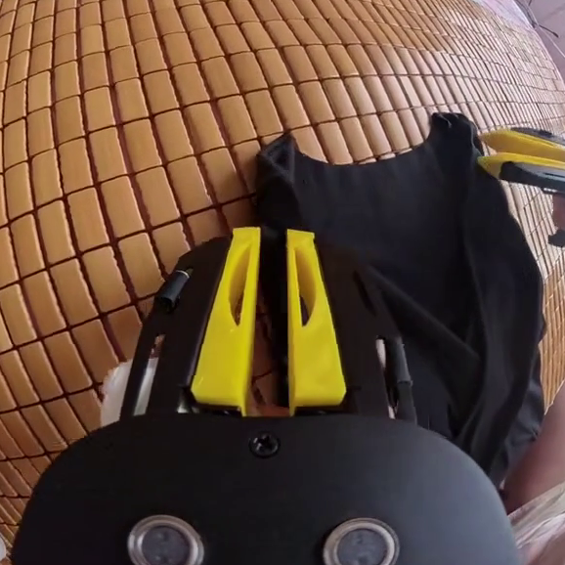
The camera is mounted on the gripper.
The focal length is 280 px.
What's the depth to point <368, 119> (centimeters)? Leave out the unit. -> 18.9
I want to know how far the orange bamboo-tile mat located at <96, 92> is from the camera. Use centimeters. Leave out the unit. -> 12.6
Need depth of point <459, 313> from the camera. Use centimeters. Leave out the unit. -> 21.8
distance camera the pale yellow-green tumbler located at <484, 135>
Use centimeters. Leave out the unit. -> Not in this picture
